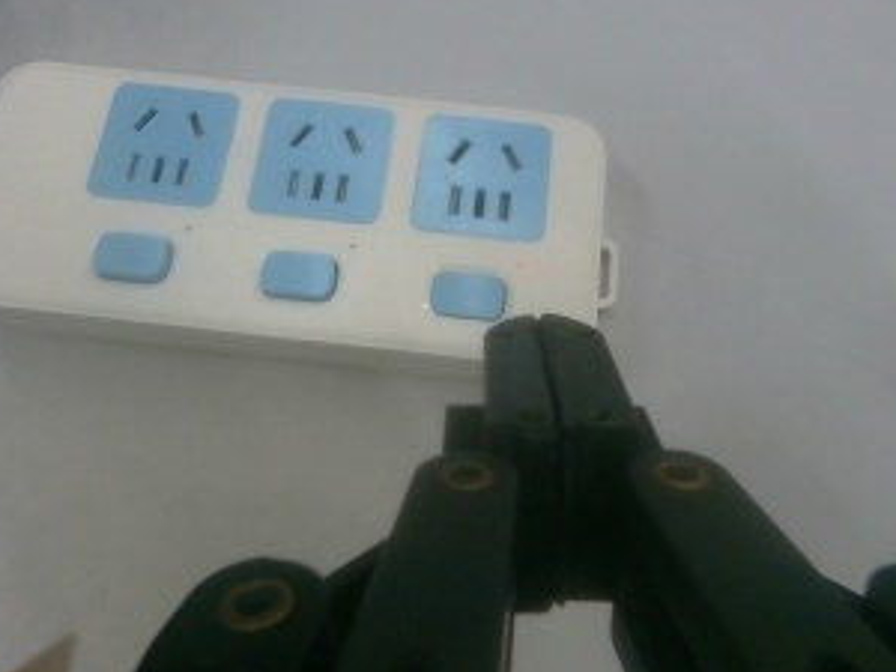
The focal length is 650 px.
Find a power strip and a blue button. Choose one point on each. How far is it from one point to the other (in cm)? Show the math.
Power strip: pixel (192, 213), depth ≈ 16.4 cm
Blue button: pixel (470, 294), depth ≈ 16.1 cm
Offset in the image plane ≈ 7.3 cm
Depth offset = 16.4 - 16.1 = 0.3 cm
Total distance = √(offset in the image plane² + depth offset²) = √(7.3² + 0.3²) = 7.3 cm
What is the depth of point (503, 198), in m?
0.168
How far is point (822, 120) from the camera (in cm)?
21.0
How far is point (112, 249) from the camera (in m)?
0.159
